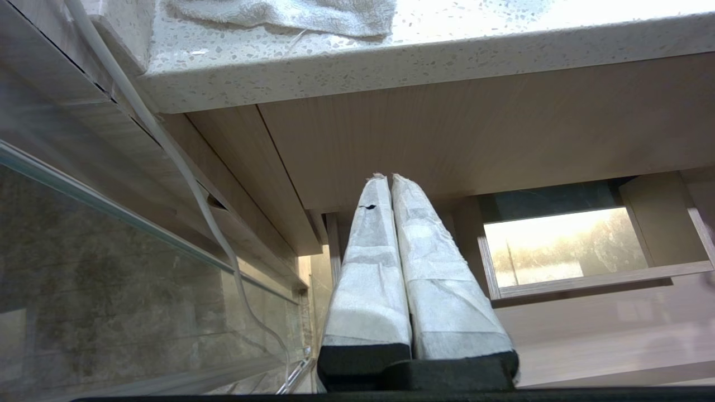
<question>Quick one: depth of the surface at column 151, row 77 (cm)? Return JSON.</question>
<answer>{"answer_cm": 21.6}</answer>
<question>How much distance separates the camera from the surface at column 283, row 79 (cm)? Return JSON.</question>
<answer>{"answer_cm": 22.9}</answer>
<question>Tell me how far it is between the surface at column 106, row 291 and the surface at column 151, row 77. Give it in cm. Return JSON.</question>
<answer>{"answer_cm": 14.2}</answer>
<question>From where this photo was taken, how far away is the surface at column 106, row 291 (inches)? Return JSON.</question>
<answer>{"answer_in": 9.4}</answer>
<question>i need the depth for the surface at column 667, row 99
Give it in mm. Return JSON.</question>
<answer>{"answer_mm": 350}</answer>
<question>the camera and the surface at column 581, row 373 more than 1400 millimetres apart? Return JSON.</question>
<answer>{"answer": false}</answer>
